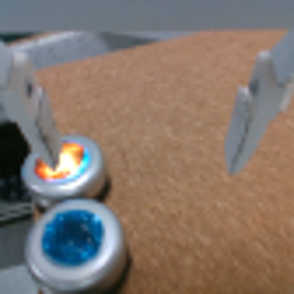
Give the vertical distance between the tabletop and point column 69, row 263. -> about 4.1 centimeters
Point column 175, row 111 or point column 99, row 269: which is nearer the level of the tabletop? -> point column 175, row 111
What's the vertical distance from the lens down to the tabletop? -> about 25.8 centimeters
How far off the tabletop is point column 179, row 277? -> about 0.0 centimeters
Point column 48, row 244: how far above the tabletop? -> about 4.4 centimeters
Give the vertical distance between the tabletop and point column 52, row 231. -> about 4.4 centimeters
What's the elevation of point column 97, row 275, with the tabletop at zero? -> about 3.5 centimeters
